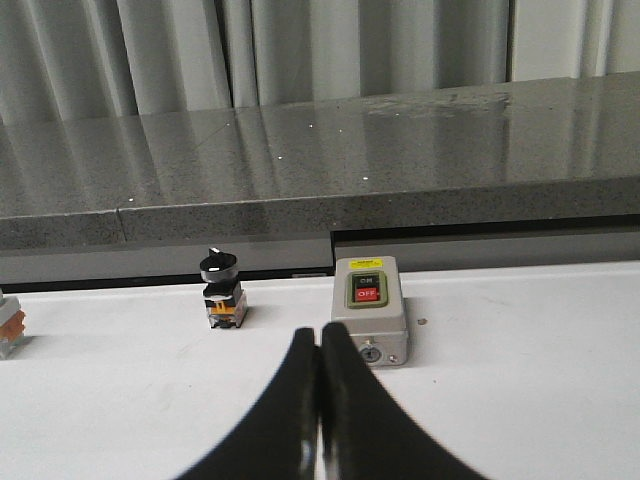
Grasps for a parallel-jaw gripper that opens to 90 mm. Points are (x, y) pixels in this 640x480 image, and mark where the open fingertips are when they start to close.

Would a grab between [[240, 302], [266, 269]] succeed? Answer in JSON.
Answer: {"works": false, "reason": "misses"}

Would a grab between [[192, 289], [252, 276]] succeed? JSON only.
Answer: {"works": true}

